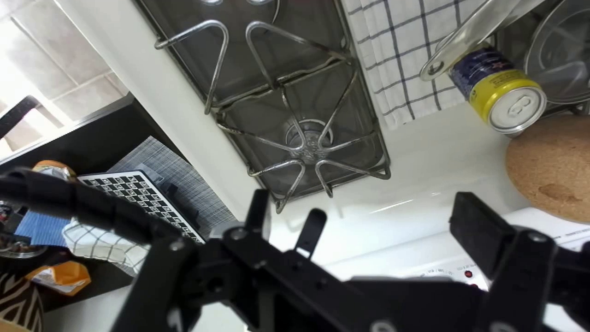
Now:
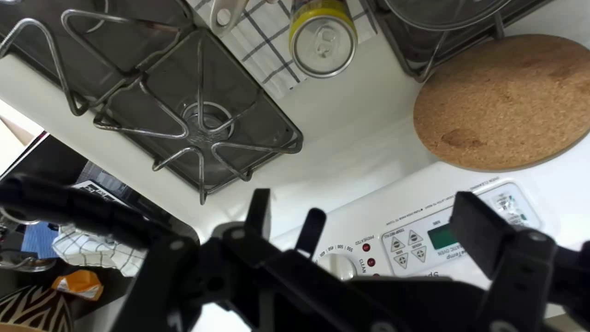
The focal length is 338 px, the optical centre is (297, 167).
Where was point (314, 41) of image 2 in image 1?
[512, 104]
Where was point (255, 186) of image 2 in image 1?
[325, 202]
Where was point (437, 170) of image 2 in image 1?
[532, 214]
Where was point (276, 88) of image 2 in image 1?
[394, 121]
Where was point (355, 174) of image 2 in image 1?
[426, 204]
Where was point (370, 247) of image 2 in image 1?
[472, 274]
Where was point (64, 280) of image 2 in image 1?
[49, 271]
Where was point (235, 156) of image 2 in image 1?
[325, 172]
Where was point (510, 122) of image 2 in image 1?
out of view
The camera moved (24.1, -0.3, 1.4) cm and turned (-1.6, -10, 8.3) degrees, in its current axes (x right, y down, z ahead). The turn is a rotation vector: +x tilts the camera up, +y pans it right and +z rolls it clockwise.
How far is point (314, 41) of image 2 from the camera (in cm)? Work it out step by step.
Same point in image 1: (512, 104)
Lens distortion: small
Without the rotation = (512, 104) rotated by (1.6, 10, -8.3) degrees = (594, 45)
Disparity in x = 594 - 314 = 280 px
Pixels from centre = 594 - 297 = 297 px
Depth = (focal length * move right - pixels from centre * move ahead) / disparity = (338 * 24.1 - 297 * 1.4) / 280 = (8145.8 - 415.8) / 280 = 7730 / 280 = 27.6 cm
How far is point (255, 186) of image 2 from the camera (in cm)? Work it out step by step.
Same point in image 1: (325, 202)
Lens distortion: small
Without the rotation = (325, 202) rotated by (1.6, 10, -8.3) degrees = (390, 185)
Disparity in x = 390 - 255 = 135 px
Pixels from centre = 390 - 297 = 93 px
Depth = (focal length * move right - pixels from centre * move ahead) / disparity = (338 * 24.1 - 93 * 1.4) / 135 = (8145.8 - 130.2) / 135 = 8015.6 / 135 = 59.4 cm
